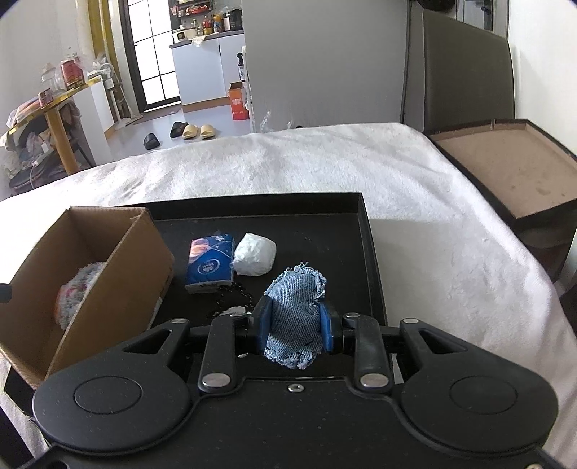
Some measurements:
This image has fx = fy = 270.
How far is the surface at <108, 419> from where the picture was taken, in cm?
Roughly 3.5 cm.
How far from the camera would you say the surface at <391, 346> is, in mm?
Roughly 84 mm.
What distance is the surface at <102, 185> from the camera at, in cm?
Roughly 45.7 cm.
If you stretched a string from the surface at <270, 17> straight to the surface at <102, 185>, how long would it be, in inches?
Roughly 42.4 in.
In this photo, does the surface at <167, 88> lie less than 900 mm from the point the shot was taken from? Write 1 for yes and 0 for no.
0
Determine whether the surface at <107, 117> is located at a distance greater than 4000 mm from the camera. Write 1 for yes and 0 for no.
0
